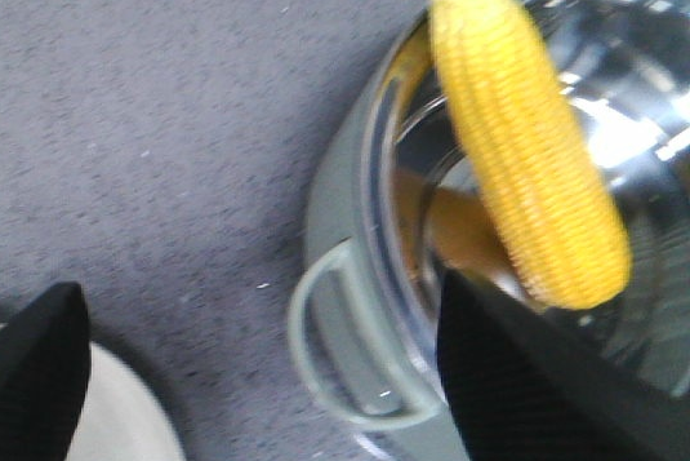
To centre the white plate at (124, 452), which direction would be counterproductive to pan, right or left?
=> Right
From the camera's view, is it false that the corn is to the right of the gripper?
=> No
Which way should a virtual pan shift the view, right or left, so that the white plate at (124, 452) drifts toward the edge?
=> Right
